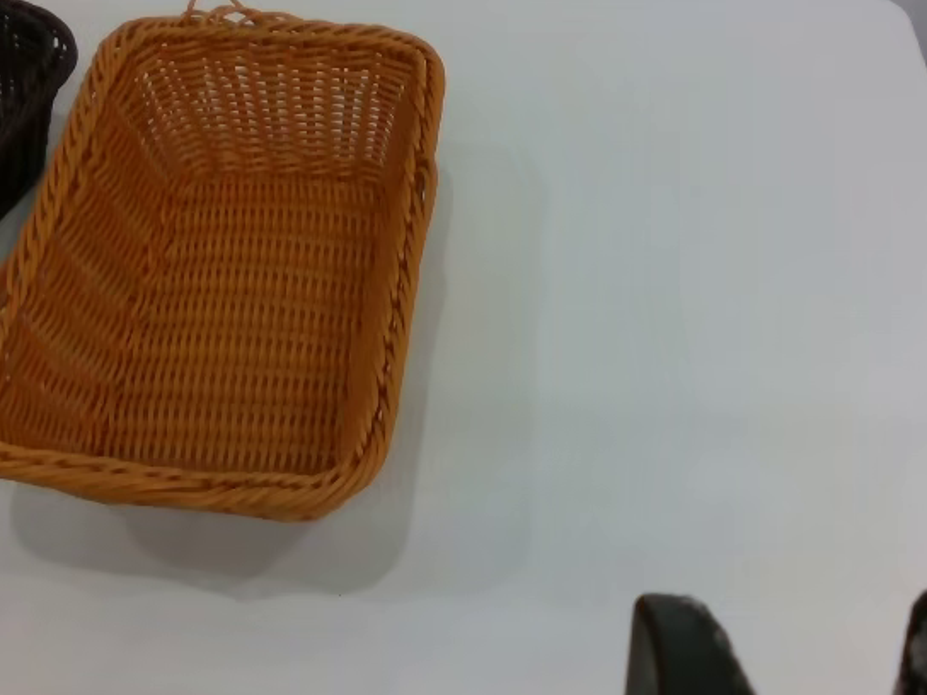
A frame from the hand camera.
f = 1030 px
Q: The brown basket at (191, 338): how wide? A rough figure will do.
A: About 195 millimetres.
